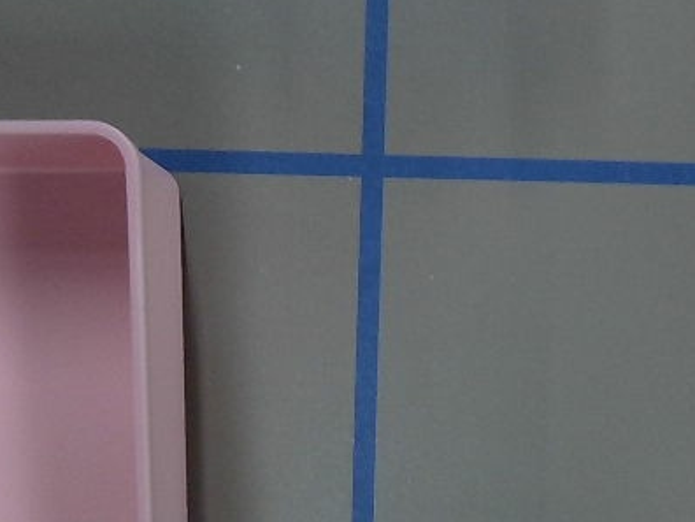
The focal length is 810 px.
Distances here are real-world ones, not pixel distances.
What's the spatial distance between the spot at column 216, row 449 and the spot at column 39, row 296?
Answer:
Straight line: 10.4 cm.
Is the spot at column 100, row 315 less than 30 cm out from the lens? True or false?
Answer:
false
Where along the depth axis is the spot at column 269, row 58, counting from the camera?
Answer:
That's 36.0 cm.
Could you work out the distance between the spot at column 72, row 180 and the spot at column 562, row 125?
Answer:
roughly 21.8 cm
